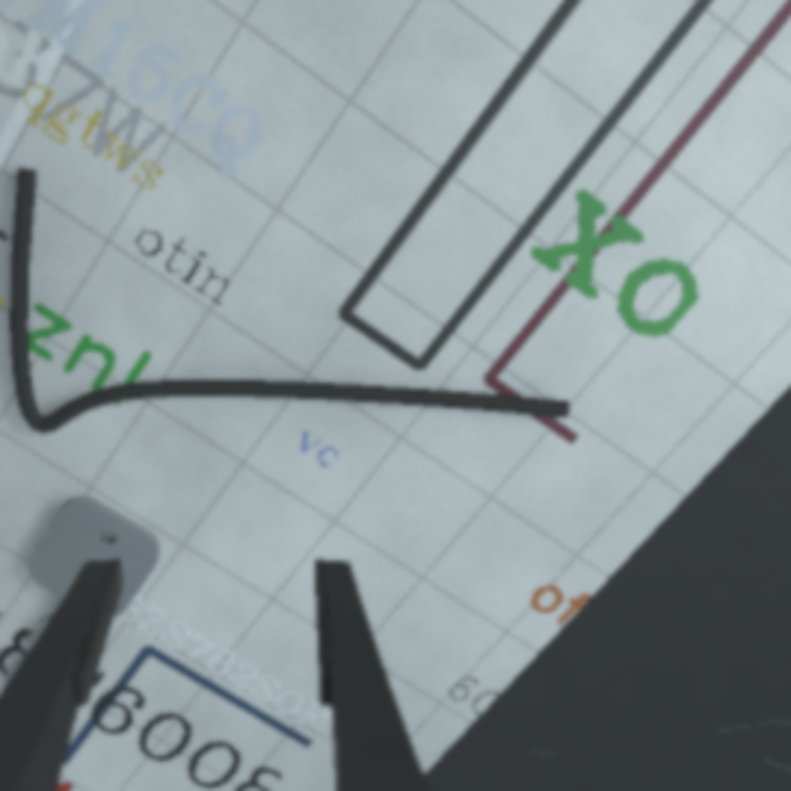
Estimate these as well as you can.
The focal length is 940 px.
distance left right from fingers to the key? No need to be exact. Left by 4 cm.
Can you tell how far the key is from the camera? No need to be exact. 22 cm.
